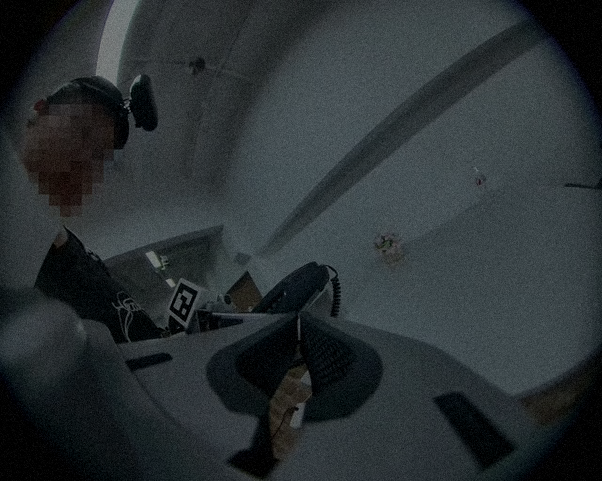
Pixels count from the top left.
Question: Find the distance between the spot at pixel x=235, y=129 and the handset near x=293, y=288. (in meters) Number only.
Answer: 2.324

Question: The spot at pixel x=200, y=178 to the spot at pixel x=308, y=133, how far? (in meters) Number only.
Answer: 2.147

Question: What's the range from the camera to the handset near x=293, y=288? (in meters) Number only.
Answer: 0.203

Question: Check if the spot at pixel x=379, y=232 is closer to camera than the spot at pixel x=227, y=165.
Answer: yes

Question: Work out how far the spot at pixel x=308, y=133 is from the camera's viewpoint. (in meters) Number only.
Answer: 1.000

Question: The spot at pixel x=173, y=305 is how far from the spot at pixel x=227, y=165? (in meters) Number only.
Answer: 2.361

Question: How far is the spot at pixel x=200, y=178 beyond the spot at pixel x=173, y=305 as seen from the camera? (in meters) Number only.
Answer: 1.928

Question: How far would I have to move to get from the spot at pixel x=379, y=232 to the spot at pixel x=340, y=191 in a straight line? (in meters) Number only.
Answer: 0.452

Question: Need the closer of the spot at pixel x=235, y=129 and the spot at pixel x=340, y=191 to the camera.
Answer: spot at pixel x=340, y=191

